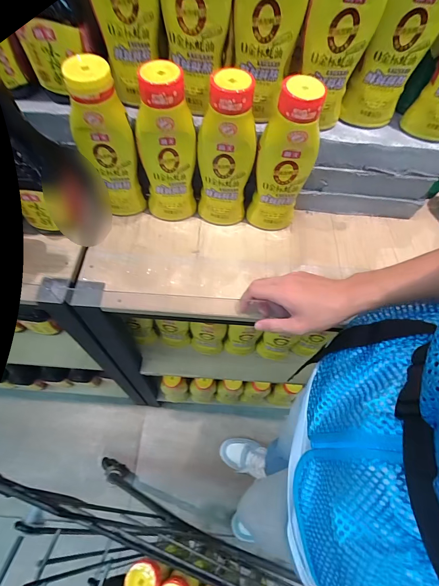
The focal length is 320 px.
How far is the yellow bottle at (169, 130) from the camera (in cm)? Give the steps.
Edges: (165, 59), (164, 220)
Physical size: about 22.6 cm
Size in the image = sqrt((165 - 164)^2 + (220 - 59)^2) = 161 px
Distance = focal length * physical size / size in the image = 320 * 22.6 / 161 = 44.9 cm
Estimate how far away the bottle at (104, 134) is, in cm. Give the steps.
Edges: (77, 54), (127, 216)
Physical size: about 23.6 cm
Size in the image = sqrt((127 - 77)^2 + (216 - 54)^2) = 170 px
Distance = focal length * physical size / size in the image = 320 * 23.6 / 170 = 44.4 cm
